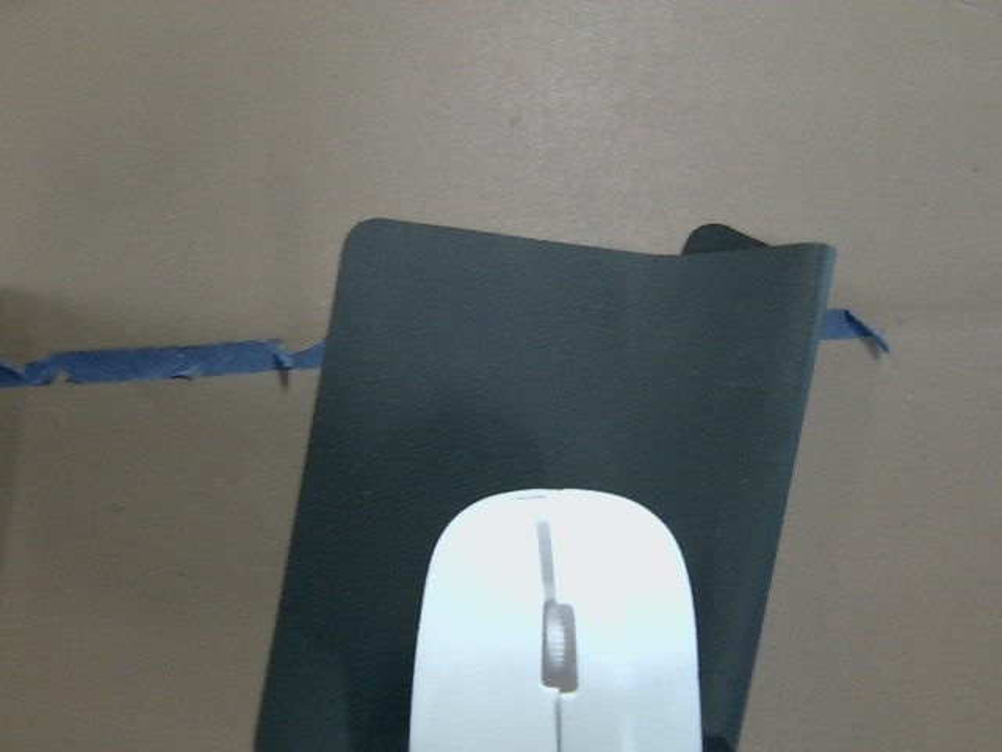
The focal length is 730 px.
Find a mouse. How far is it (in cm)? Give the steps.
Pixel: (558, 622)
Endpoints: (420, 620), (694, 620)
Span in pixels = 694 - 420 = 274 px
True span ≈ 5.5 cm
Depth = focal length · true span / span in pixels = 730 · 5.5 / 274 = 14.7 cm
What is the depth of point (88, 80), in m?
0.234
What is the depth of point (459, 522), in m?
0.155
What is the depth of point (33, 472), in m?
0.207
